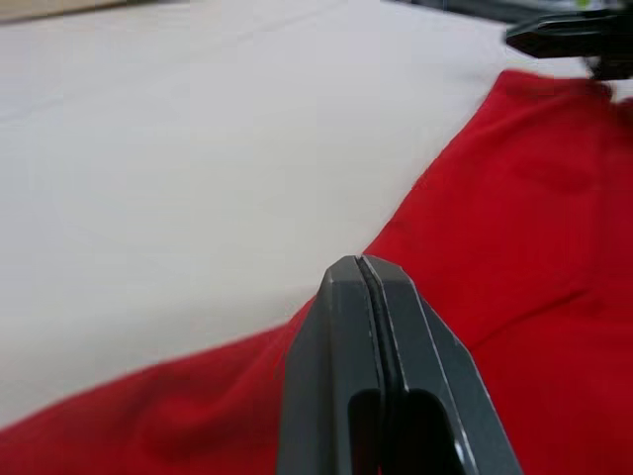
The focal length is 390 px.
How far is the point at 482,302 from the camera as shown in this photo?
0.135m

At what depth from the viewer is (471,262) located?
0.499 ft

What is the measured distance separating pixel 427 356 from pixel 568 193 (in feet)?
0.596

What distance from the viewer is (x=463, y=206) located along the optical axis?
18.7 centimetres

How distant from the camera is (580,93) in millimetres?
290

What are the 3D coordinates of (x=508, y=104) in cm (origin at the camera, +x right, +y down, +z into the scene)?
(14.1, -9.7, 28.0)

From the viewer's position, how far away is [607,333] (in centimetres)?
13.1

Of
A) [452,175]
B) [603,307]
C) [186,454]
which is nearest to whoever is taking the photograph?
[186,454]

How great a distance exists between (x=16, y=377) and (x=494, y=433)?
134 mm

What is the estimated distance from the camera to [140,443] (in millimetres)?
94

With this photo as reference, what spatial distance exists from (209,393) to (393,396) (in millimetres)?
63

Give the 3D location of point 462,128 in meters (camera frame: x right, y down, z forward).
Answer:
(0.107, -0.079, 0.283)

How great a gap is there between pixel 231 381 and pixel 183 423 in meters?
0.016

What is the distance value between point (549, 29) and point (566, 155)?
0.142m

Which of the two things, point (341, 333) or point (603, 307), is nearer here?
point (341, 333)

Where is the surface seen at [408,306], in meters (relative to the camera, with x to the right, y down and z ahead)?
(0.017, 0.013, 0.070)

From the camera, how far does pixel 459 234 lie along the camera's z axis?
0.555 ft

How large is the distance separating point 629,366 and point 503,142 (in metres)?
0.149

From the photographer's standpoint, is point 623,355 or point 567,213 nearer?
point 623,355

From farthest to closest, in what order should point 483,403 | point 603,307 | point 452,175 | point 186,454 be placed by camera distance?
point 452,175 → point 603,307 → point 186,454 → point 483,403

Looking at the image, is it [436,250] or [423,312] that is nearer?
[423,312]

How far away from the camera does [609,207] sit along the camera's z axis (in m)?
0.194

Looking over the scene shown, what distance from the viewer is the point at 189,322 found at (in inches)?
5.36
